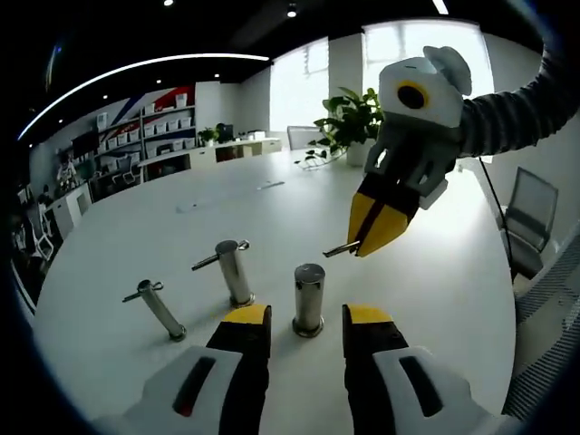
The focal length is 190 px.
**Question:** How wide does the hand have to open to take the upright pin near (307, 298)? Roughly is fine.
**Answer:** 2cm

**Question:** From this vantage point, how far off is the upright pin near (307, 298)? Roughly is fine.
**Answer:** 12cm

